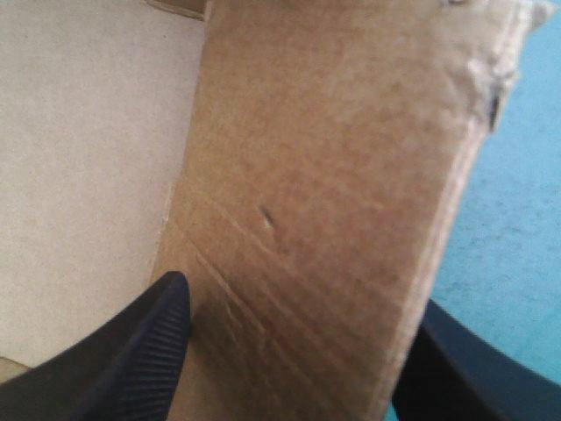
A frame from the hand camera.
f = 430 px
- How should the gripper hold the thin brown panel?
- Gently, so it doesn't bend or crush
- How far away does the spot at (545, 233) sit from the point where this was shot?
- Looks like 17.1 cm.
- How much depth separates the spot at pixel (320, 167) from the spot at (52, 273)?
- 10.8 cm farther.
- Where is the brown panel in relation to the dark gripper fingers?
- The brown panel is between the two dark gripper fingers.
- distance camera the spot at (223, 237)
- Roughly 12.4 cm from the viewpoint.
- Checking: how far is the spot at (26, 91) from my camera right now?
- Close to 19.2 cm.
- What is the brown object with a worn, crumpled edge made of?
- Cardboard
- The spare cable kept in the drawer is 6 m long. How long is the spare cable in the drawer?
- 6 m
